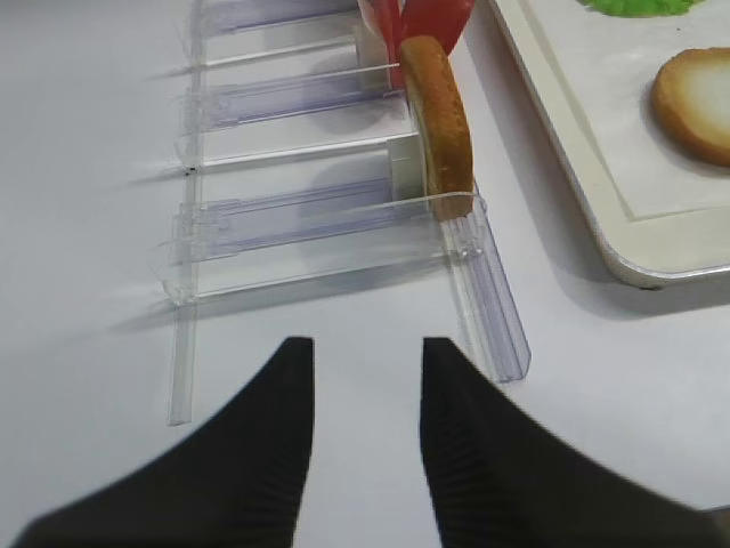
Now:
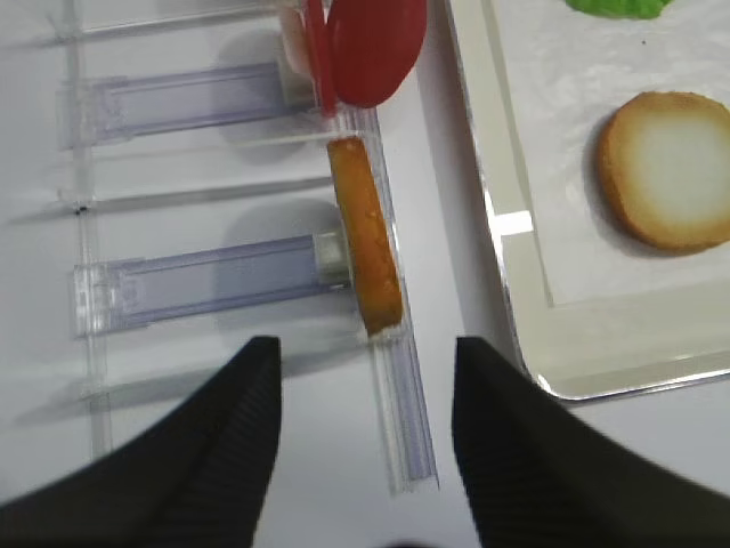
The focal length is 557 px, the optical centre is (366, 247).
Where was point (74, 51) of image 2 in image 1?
[198, 75]
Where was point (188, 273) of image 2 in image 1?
[276, 212]
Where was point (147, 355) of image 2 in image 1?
[234, 276]
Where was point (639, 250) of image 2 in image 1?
[711, 171]
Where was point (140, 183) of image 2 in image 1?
[241, 152]
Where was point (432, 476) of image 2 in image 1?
[524, 378]
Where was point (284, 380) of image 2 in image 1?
[359, 293]
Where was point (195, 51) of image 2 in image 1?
[292, 68]
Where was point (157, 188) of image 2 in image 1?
[255, 155]
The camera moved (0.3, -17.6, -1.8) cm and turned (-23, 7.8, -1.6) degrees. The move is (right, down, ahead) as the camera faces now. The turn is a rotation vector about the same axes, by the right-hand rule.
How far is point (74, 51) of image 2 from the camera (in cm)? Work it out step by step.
In image 1: (198, 75)
Lens distortion: small
Without the rotation = (198, 75) rotated by (23, -7.8, 1.6) degrees = (63, -255)
Disparity in y = -255 − 51 = -306 px
Pixels from centre = -255 − 247 = -502 px
Depth = (focal length × move down − pixels from centre × move ahead) ÷ disparity = (557 × (-17.6) − (-502) × (-1.8)) ÷ (-306) = (-9803.2 − 903.6) ÷ (-306) = -10706.8 ÷ (-306) = 35.0 cm
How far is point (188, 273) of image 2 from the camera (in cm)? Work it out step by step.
In image 1: (276, 212)
Lens distortion: small
Without the rotation = (276, 212) rotated by (23, -7.8, 1.6) degrees = (184, -42)
Disparity in y = -42 − 273 = -315 px
Pixels from centre = -42 − 247 = -289 px
Depth = (focal length × move down − pixels from centre × move ahead) ÷ disparity = (557 × (-17.6) − (-289) × (-1.8)) ÷ (-315) = (-9803.2 − 520.2) ÷ (-315) = -10323.4 ÷ (-315) = 32.8 cm
